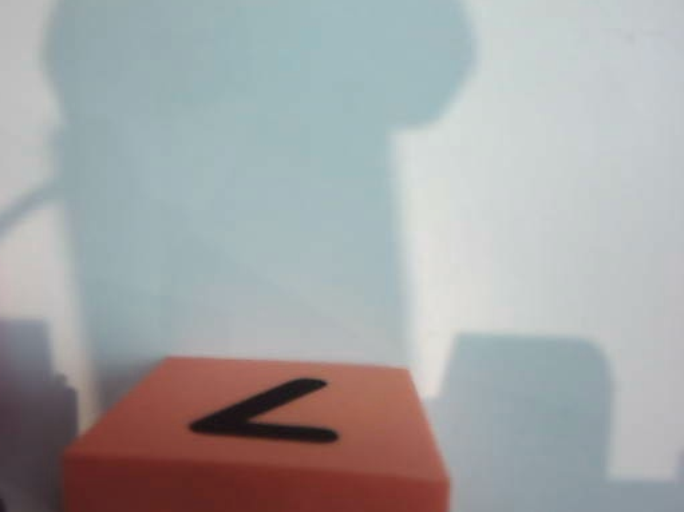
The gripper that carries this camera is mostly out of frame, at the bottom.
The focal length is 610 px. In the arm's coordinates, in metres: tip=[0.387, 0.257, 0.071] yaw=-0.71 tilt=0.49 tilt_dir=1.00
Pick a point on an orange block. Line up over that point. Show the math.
Orange block: at (257, 476)
Spot straight below the gripper: (207, 508)
Error right in the image: about 0.010 m
Error up in the image: about 0.014 m
Image right, in the arm's axes = (cos(yaw), sin(yaw)) = (cos(-0.71), sin(-0.71)) = (0.758, -0.652)
Image up, in the arm's axes = (-sin(yaw), cos(yaw)) = (0.652, 0.758)
Move = error right * image right + error up * image up = 0.010 * (0.758, -0.652) + 0.014 * (0.652, 0.758) = (0.017, 0.004) m
Target = tip + move = (0.387, 0.257) + (0.017, 0.004) = (0.404, 0.261) m
Length of the move = sqrt(0.017^2 + 0.004^2) = 0.017 m
Lined up before moving (within 0.02 m)? 0.017 < 0.02, so yes
